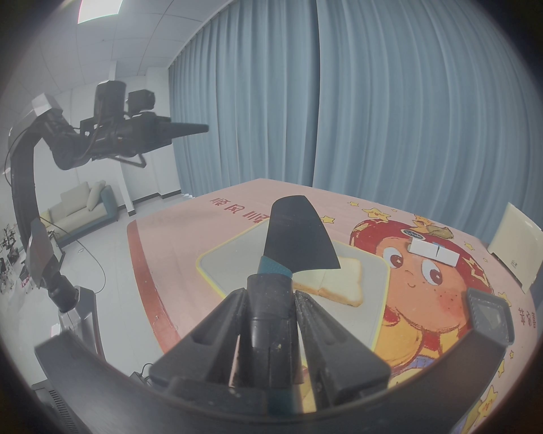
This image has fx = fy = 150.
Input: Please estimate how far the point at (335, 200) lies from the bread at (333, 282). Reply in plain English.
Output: Straight-line distance, the point at (335, 200) to the bread at (333, 282): 343 millimeters.
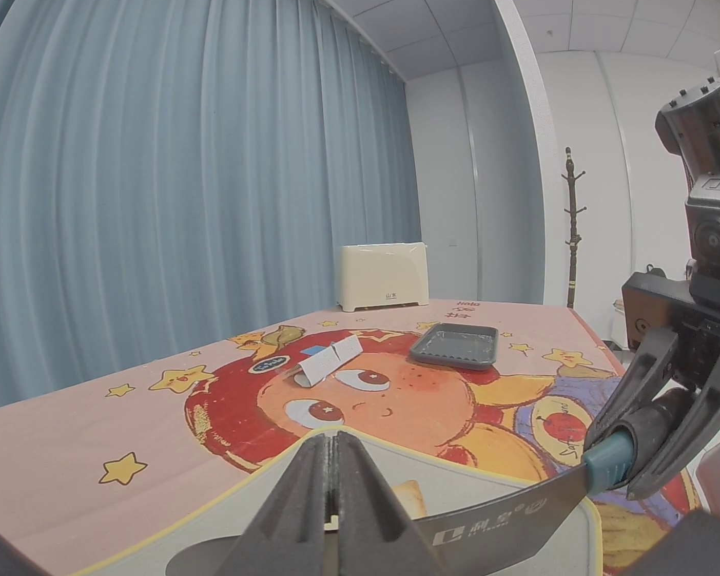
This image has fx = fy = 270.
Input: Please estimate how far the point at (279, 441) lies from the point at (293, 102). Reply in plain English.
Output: Straight-line distance, the point at (279, 441) to the point at (293, 102): 1546 millimeters.
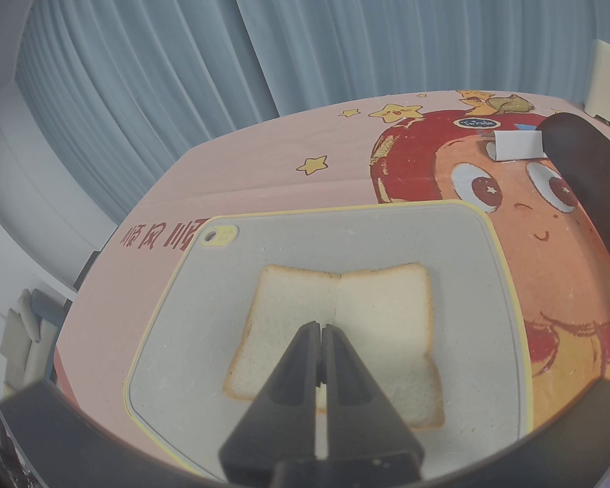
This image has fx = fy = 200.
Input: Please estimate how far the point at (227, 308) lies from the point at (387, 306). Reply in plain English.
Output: Straight-line distance, the point at (227, 308) to the point at (387, 306): 104 millimeters.
